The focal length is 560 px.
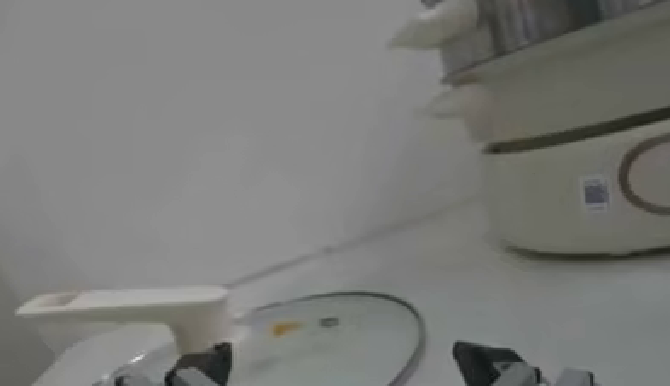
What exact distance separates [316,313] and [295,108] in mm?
322

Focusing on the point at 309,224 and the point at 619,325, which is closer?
the point at 619,325

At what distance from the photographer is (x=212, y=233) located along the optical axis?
2.256 ft

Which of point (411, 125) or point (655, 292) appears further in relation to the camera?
point (411, 125)

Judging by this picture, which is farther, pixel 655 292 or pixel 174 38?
pixel 174 38

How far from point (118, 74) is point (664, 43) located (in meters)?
0.551

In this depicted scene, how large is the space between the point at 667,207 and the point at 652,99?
6.5 centimetres

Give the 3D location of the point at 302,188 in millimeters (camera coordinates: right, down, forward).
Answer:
(-41, -5, 698)

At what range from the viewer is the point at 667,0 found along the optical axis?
322mm

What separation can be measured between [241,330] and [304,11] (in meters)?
0.421

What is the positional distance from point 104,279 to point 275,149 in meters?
0.263

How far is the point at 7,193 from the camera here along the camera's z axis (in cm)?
64.8

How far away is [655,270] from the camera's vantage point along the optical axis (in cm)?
34.7

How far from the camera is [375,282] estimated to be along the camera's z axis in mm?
507

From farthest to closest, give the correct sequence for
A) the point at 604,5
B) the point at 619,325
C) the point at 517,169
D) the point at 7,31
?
the point at 7,31 → the point at 517,169 → the point at 604,5 → the point at 619,325

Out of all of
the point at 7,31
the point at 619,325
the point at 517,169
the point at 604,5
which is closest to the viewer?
the point at 619,325

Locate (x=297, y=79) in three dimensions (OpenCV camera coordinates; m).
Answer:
(-0.046, -0.136, 0.685)

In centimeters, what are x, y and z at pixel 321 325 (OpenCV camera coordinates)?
(-1.0, 9.2, 38.5)

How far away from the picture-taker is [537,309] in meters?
0.347

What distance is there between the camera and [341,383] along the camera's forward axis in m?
0.322

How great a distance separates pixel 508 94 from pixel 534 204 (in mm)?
80

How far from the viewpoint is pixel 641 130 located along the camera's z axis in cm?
34.4

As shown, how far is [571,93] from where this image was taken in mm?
365
